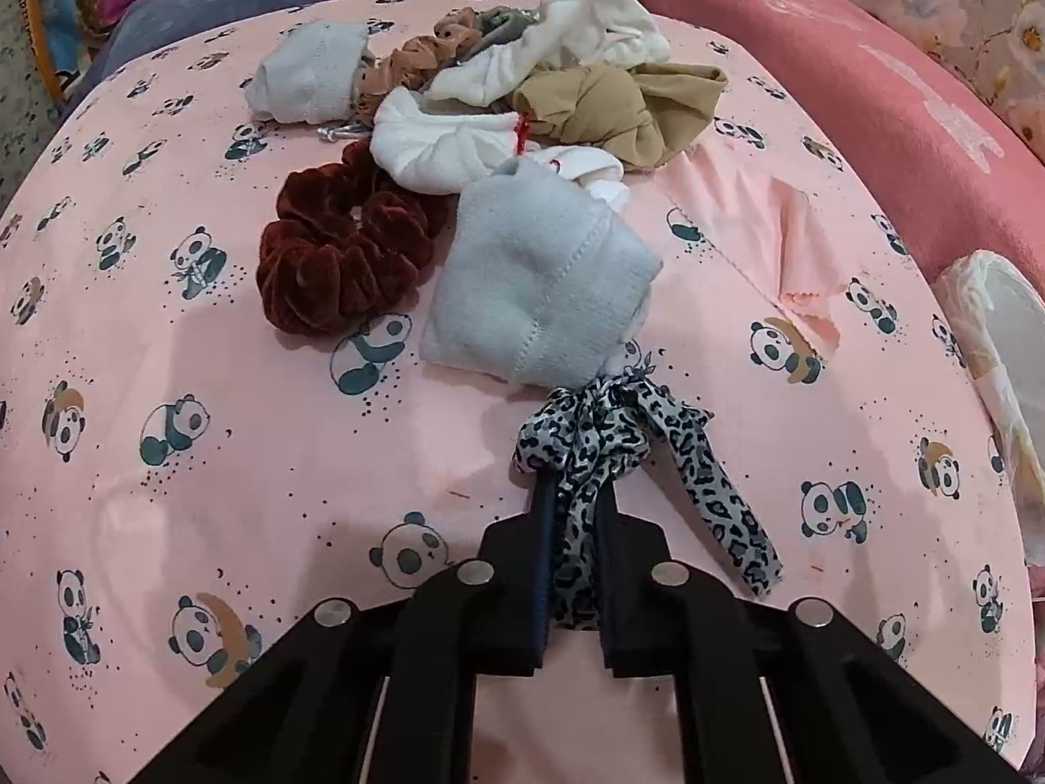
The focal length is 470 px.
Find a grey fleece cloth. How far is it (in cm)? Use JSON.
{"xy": [544, 283], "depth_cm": 11.6}
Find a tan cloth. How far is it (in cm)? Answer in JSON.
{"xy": [649, 112], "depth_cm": 19.5}
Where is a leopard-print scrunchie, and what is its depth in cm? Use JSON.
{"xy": [595, 434], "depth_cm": 12.0}
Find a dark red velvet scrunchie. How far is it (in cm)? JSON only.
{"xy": [349, 242], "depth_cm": 13.2}
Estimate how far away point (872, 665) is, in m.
0.05
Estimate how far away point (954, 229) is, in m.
0.33
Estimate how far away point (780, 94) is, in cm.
31.5
